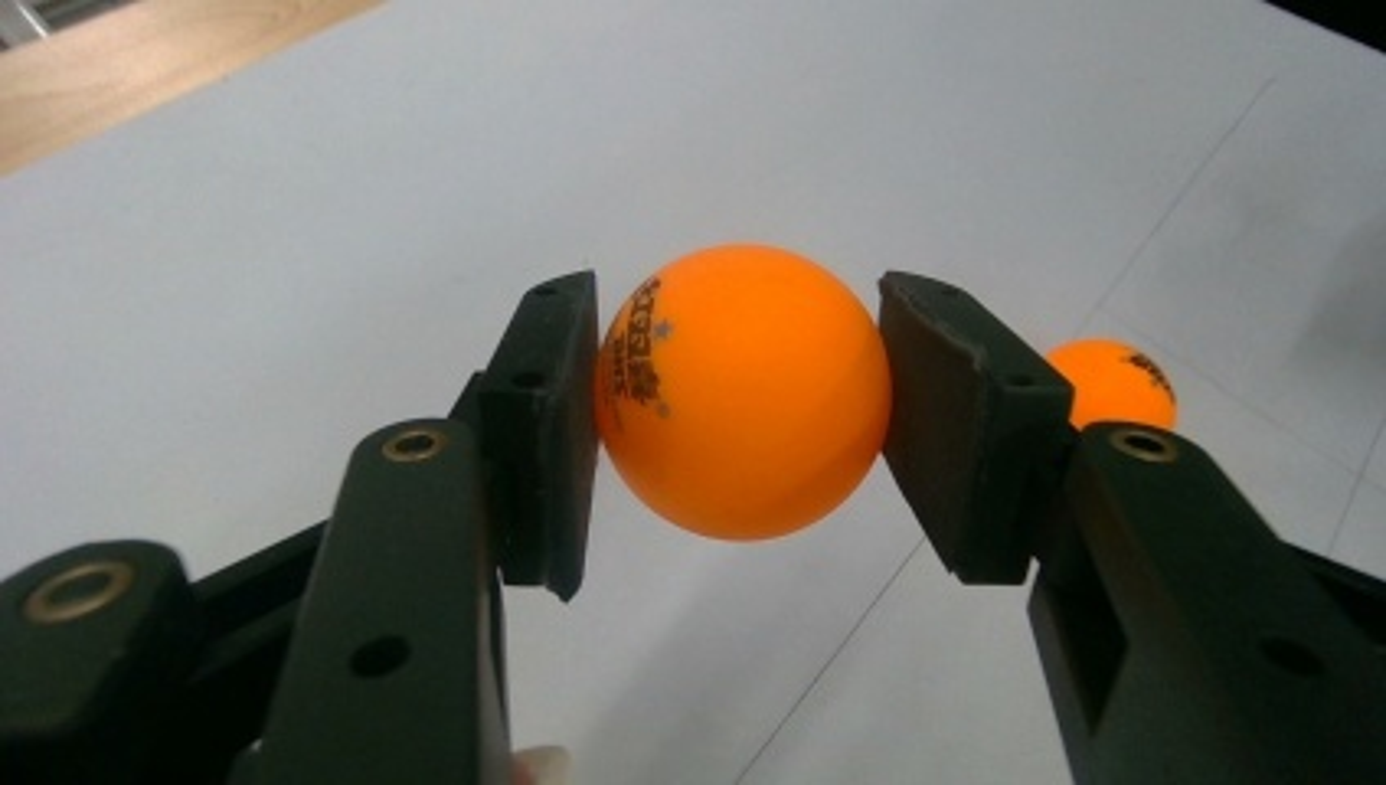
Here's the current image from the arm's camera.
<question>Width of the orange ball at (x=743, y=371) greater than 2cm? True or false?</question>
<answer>True.</answer>
